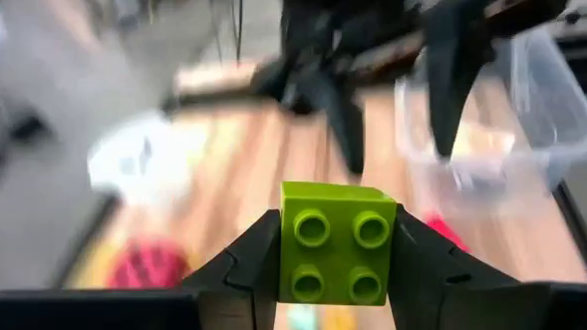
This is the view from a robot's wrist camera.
Between the point at <34, 82> and the lime-green four-stud block near <336, 243>, the one that comes first in depth is the lime-green four-stud block near <336, 243>.
Between the point at <364, 295> and the point at <488, 2>, the one that comes first in depth is the point at <364, 295>.
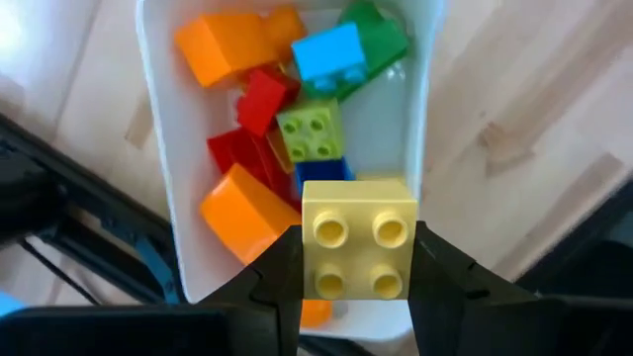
Between the point at <316, 229> and the point at <572, 61>, the one that comes first in depth is the point at <316, 229>.
Between the pale yellow four-stud block near <357, 237> and the point at <264, 120>, the one that comes first in depth is the pale yellow four-stud block near <357, 237>.
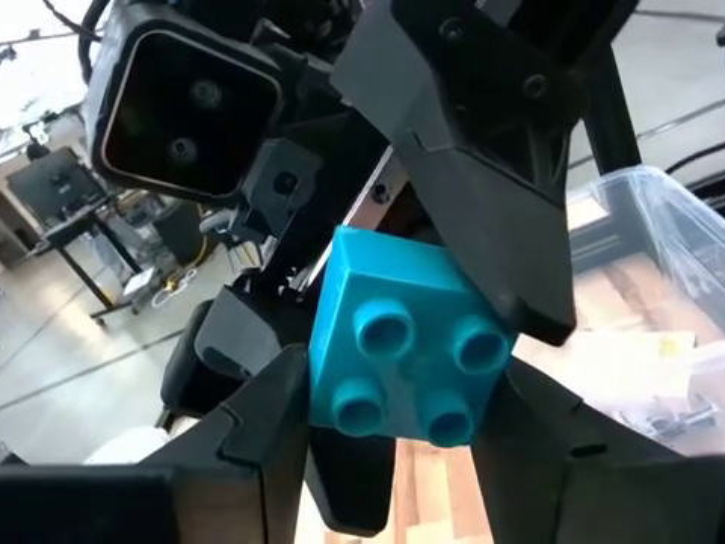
Between the point at <5, 302> and the teal block near <407, 340>, the one that comes first in depth is the teal block near <407, 340>.
Between the point at <259, 41> and the point at <43, 212>, the one that comes first in depth is the point at <259, 41>.
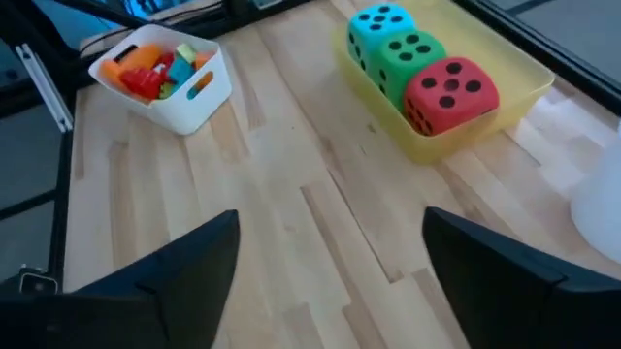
Between the point at <367, 327> and the tray near <525, 71>, the one that comes first in depth is the point at <367, 327>.
